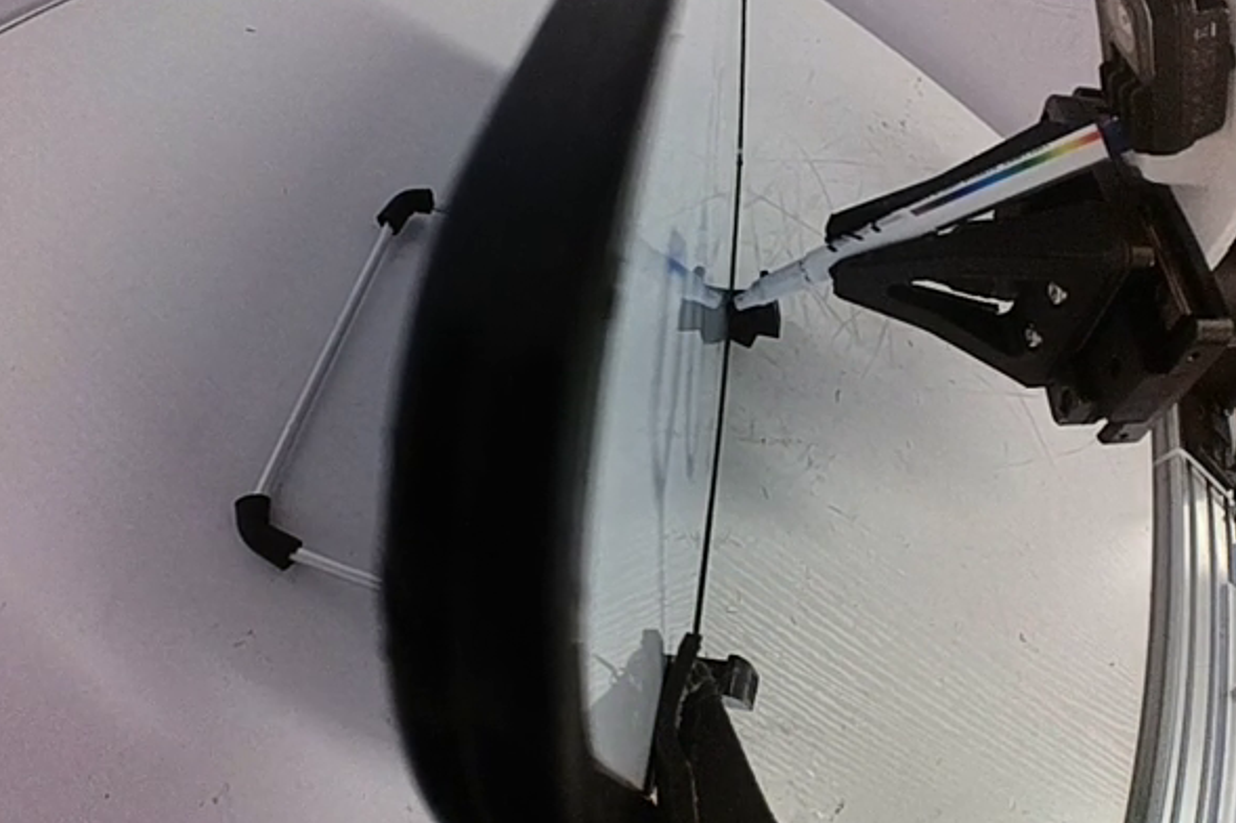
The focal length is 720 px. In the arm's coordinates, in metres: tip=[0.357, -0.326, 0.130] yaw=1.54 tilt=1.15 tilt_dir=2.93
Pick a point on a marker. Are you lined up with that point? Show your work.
Marker: pixel (932, 213)
Where the gripper would land if it went straight down: (486, 743)
Gap right in the image ≈ 0.085 m
Gap up in the image ≈ 0.126 m
Image right, in the arm's axes = (cos(yaw), sin(yaw)) = (cos(1.54), sin(1.54)) = (0.031, 1.000)
Image up, in the arm's axes = (-sin(yaw), cos(yaw)) = (-1.000, 0.031)
Move = gap right × image right + gap up × image up = 0.085 × (0.031, 1.000) + 0.126 × (-1.000, 0.031) = (-0.123, 0.089) m
Target = tip + move = (0.357, -0.326) + (-0.123, 0.089) = (0.234, -0.237) m
Distance to move = √((-0.123)² + 0.089²) = 0.152 m
Lined up (within 0.02 m)? 0.152 ≥ 0.02, so no
